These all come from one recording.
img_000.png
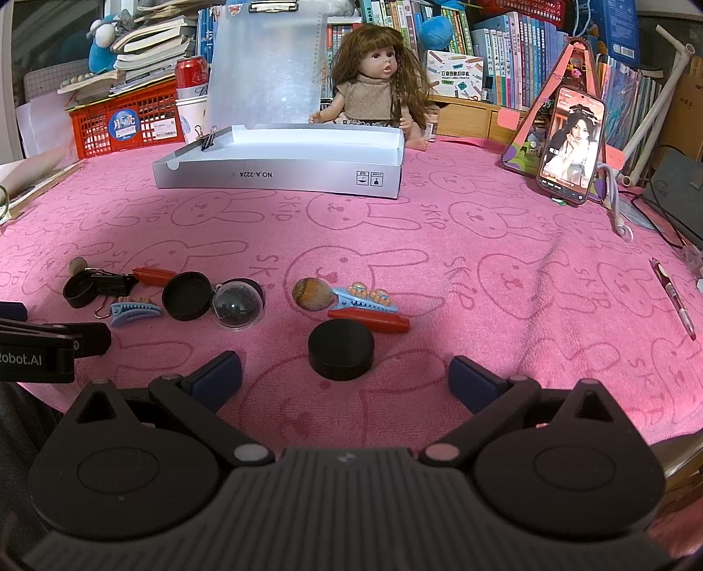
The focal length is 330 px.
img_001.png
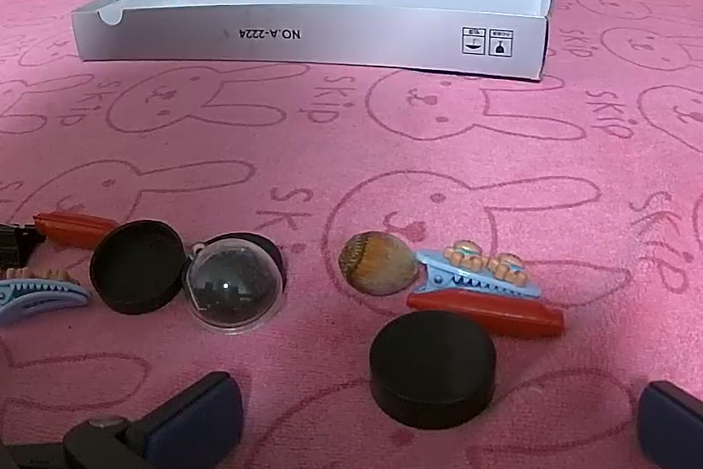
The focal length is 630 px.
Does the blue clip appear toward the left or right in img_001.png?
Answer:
Left.
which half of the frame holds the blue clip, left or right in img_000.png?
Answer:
Left.
